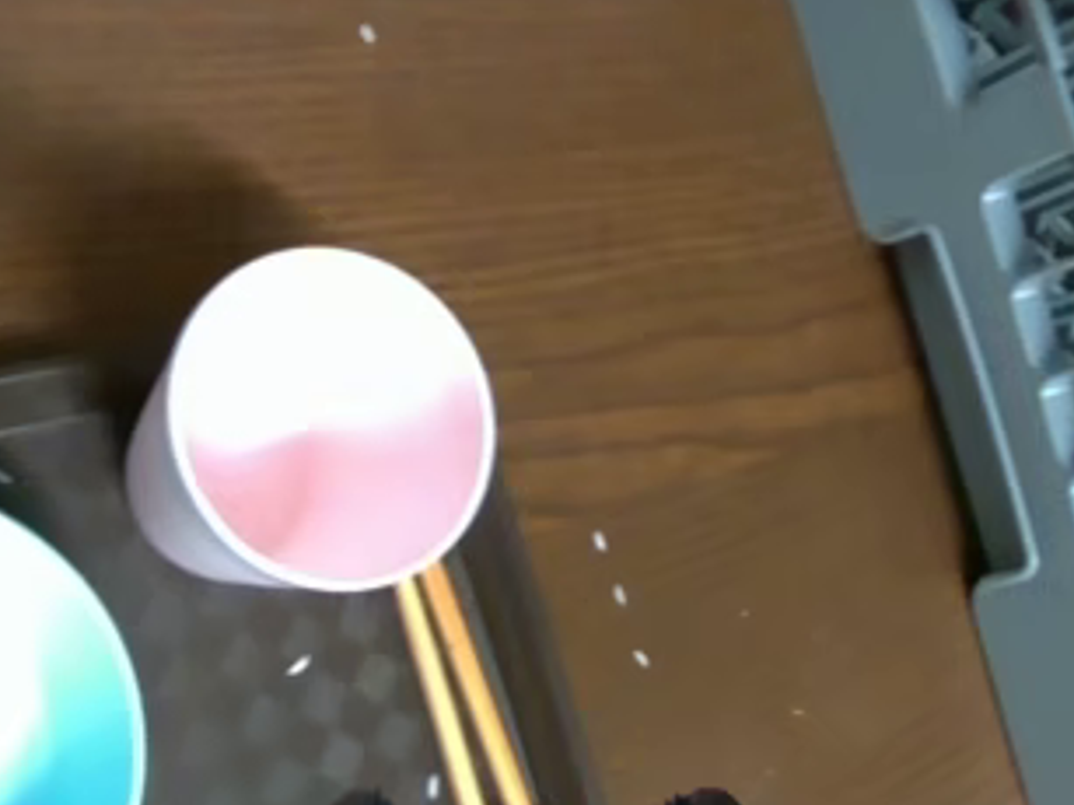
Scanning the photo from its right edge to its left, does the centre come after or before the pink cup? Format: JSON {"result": "before"}
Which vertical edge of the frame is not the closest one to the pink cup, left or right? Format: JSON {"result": "right"}
